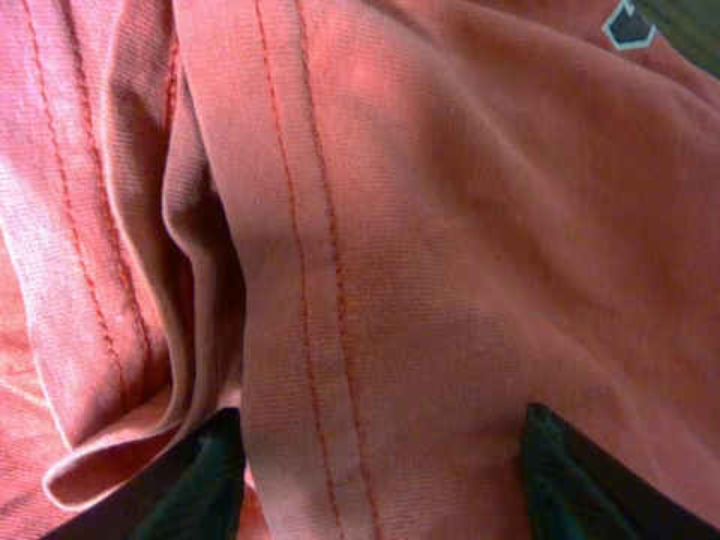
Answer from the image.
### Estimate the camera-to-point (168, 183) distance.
87 millimetres.

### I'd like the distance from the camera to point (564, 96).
108 millimetres.

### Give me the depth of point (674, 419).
113 millimetres.

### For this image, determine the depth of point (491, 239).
101 millimetres.

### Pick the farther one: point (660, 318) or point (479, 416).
Point (660, 318).

